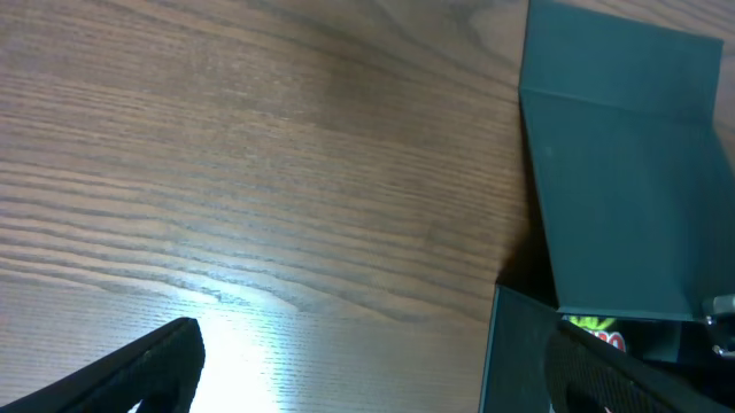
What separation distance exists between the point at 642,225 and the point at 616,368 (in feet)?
0.877

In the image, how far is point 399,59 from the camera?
0.292 m

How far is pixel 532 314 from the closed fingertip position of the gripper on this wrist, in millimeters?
204

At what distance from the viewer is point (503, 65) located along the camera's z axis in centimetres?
30.8

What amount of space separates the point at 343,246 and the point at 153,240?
13.8 cm

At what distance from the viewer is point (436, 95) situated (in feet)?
0.982

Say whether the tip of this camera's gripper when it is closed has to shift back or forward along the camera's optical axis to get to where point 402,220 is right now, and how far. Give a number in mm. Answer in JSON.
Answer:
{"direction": "forward", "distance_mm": 204}

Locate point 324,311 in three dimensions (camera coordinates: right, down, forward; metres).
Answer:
(-0.037, 0.081, 0.291)

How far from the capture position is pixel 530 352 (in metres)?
0.257

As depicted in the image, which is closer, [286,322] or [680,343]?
[286,322]

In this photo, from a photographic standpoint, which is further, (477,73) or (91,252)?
(477,73)

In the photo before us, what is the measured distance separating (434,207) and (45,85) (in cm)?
28.9

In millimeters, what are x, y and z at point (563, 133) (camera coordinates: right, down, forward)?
(160, -62, 310)

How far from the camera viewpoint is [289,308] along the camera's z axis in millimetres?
286

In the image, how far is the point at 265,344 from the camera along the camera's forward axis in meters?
0.285

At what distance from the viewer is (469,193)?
0.308 metres

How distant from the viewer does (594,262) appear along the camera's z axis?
0.835 feet

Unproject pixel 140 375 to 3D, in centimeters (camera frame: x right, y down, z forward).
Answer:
(-4.5, 3.3, 7.1)

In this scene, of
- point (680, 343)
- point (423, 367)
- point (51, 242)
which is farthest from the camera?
point (680, 343)

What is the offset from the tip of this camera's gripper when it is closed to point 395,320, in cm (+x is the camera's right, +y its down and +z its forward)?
(2.1, 5.8, 20.7)

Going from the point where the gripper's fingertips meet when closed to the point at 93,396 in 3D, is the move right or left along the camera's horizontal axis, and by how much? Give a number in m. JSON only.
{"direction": "left", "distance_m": 0.045}

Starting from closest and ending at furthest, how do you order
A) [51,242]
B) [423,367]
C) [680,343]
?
[51,242], [423,367], [680,343]

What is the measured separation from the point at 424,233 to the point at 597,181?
0.143 metres

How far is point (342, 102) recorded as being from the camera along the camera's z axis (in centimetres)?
28.6

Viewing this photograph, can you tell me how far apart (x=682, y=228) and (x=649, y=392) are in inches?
11.89

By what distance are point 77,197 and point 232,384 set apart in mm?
174

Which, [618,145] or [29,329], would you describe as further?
[618,145]
